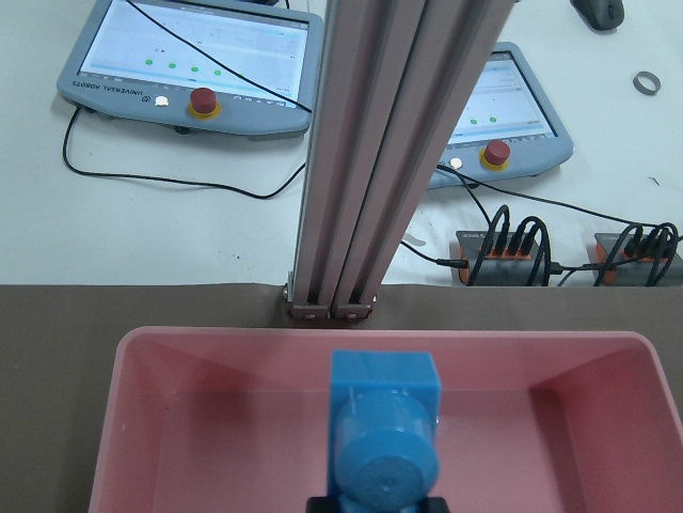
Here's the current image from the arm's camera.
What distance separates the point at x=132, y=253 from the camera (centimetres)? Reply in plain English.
The z-distance from the camera to the point at x=132, y=253 is 52.1 cm.
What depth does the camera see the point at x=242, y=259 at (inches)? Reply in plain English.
From the lens, the point at x=242, y=259 is about 21.1 in away.
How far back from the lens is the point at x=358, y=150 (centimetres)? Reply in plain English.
The point at x=358, y=150 lies at roughly 22.8 cm from the camera.
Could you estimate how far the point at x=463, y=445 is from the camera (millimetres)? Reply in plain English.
The distance from the camera to the point at x=463, y=445 is 366 mm.
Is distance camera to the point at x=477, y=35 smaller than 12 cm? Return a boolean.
False
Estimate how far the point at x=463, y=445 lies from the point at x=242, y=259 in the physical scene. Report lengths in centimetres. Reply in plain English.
The 3D distance between the point at x=242, y=259 and the point at x=463, y=445 comes to 29.4 cm.
